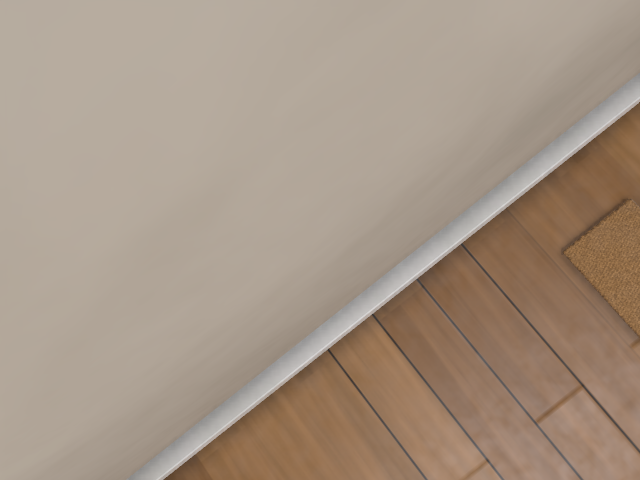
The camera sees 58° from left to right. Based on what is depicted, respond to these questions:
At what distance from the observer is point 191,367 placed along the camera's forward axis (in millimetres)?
648

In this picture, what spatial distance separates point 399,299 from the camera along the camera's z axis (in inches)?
48.50

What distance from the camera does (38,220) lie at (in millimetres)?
219

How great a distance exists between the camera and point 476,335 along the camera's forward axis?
1.198 meters

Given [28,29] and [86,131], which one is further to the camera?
[86,131]

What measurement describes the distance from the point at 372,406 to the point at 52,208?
1.068 meters

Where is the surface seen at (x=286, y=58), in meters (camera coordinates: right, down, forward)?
(-0.014, -0.075, 0.240)

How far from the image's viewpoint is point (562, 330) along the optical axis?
1.177 metres

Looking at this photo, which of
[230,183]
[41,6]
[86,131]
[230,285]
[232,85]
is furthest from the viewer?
[230,285]

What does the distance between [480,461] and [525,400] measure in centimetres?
15.1

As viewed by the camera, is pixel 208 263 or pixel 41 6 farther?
pixel 208 263

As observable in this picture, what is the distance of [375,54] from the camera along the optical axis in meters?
0.292

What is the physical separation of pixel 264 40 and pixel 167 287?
0.205m

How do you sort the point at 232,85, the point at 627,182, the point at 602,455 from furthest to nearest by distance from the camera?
the point at 627,182, the point at 602,455, the point at 232,85

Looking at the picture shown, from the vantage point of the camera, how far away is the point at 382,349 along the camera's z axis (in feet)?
4.001

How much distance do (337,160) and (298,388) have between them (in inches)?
36.22

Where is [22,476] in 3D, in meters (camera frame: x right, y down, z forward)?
(-0.281, 0.223, 0.549)

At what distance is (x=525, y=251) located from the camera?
1.212 meters

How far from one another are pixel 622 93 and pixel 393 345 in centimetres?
68.0

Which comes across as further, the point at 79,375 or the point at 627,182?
the point at 627,182

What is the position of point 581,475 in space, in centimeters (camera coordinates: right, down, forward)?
(50.8, 45.7, 112.8)

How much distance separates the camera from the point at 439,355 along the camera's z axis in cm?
120.2

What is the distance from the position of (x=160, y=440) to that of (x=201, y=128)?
88.5cm
